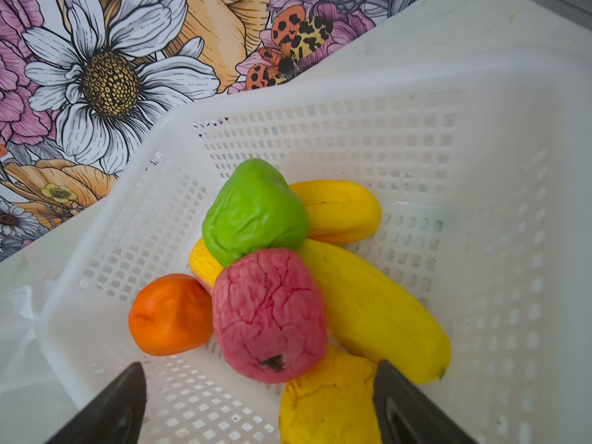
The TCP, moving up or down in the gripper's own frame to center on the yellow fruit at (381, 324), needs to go 2.9 centimetres down.
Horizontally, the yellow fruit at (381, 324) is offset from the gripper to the right.
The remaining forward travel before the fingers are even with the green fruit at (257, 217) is 8.4 centimetres.
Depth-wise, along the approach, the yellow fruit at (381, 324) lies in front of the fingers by 5.0 centimetres.
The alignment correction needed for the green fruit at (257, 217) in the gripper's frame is 0.1 centimetres right and 2.2 centimetres up.
